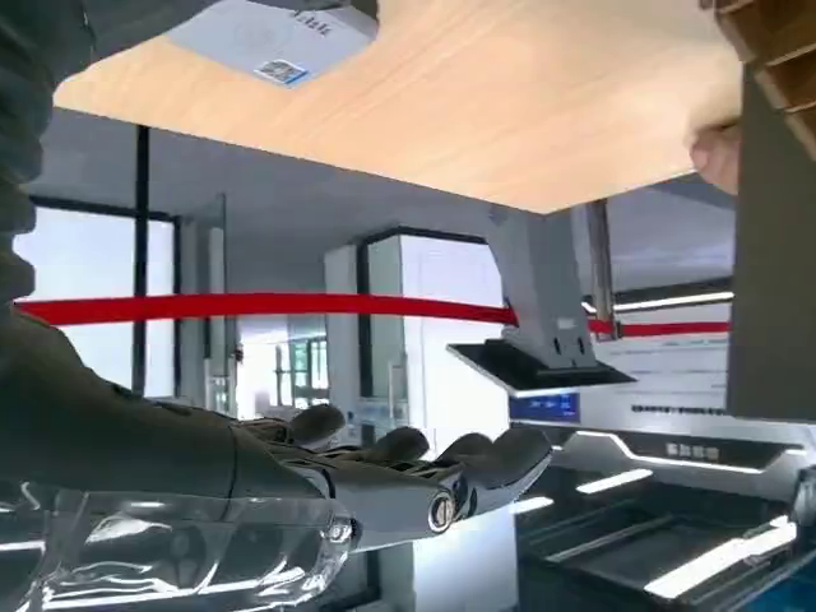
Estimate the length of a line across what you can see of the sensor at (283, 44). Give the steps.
Actual size: about 10.5 cm
Edges: (168, 37), (362, 50)
Size in the image = sqrt((362 - 168)^2 + (50 - 37)^2) = 194 px
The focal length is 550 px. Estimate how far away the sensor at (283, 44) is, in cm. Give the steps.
Distance from the camera = focal length * actual size / size in the image = 550 * 10.5 / 194 = 29.8 cm
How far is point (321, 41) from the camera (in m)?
0.30
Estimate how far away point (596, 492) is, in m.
7.48
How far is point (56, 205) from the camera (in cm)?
284.9
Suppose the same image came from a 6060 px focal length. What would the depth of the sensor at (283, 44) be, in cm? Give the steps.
Distance from the camera = focal length * actual size / size in the image = 6060 * 10.5 / 194 = 328.0 cm
